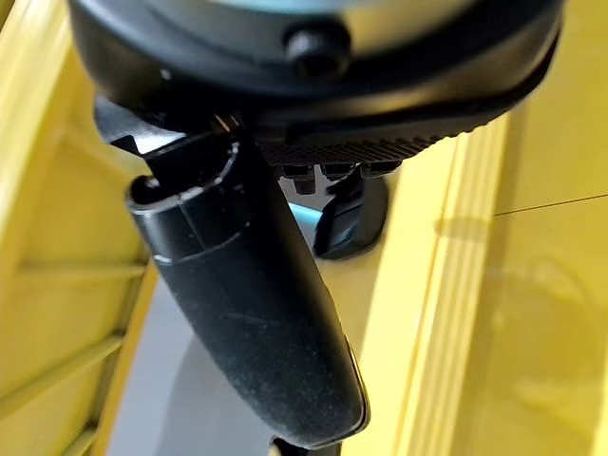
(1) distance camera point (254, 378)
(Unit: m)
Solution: Around 0.068 metres.
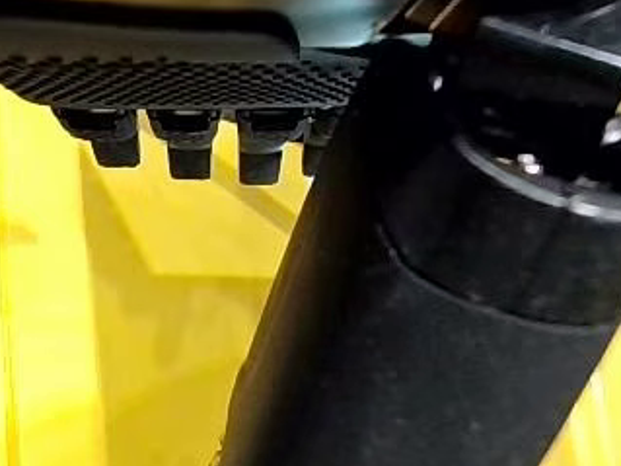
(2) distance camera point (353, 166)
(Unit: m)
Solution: Around 0.067 metres.
